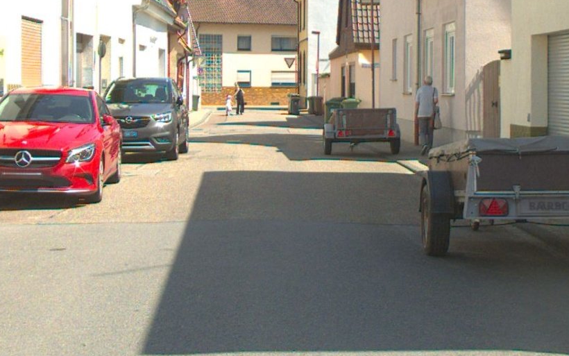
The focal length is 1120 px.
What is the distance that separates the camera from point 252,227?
1182cm

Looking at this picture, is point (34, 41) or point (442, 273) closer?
point (442, 273)

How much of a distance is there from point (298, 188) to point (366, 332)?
30.2ft

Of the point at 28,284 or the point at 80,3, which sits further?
the point at 80,3

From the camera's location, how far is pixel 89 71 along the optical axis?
28974 millimetres

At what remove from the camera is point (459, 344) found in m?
6.74

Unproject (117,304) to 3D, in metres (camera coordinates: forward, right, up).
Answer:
(7.89, -1.17, -0.84)

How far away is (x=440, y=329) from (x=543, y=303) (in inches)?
51.0

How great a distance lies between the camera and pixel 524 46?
706 inches

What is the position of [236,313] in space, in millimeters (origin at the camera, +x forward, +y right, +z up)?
(7502, -323, -847)

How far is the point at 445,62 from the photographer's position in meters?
24.8

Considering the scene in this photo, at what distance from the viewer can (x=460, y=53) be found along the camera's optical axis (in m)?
22.9

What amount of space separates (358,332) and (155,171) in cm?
1267

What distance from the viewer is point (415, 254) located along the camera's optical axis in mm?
10325

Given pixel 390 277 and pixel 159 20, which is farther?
pixel 159 20

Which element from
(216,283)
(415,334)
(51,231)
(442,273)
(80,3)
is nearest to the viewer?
(415,334)

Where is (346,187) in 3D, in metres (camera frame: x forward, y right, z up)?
(16.55, 0.91, -0.13)

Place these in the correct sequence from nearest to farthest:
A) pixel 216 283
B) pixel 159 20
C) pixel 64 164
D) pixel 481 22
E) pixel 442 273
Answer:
pixel 216 283 < pixel 442 273 < pixel 64 164 < pixel 481 22 < pixel 159 20

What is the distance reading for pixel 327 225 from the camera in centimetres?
1213

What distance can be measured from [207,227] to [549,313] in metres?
4.86

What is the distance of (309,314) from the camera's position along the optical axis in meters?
7.58

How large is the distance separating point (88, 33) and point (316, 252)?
62.6 ft

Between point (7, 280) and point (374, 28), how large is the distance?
2719cm
